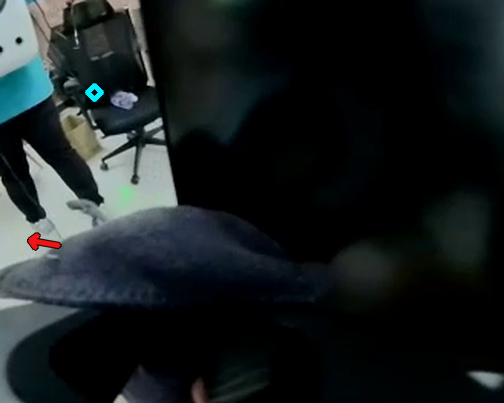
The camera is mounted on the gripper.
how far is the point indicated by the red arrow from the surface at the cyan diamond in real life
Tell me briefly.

~1144mm

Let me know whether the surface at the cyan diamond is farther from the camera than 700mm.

Yes.

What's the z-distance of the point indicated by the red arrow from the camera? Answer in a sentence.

That's 1078mm.

